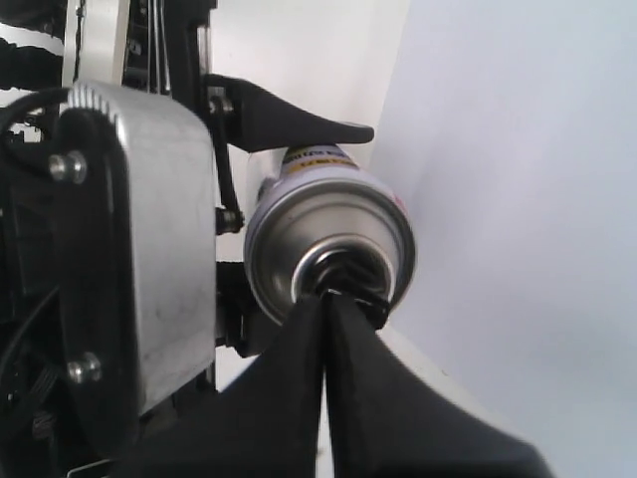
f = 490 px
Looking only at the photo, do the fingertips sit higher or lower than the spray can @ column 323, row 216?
lower
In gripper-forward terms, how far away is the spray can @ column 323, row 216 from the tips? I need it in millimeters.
53 mm
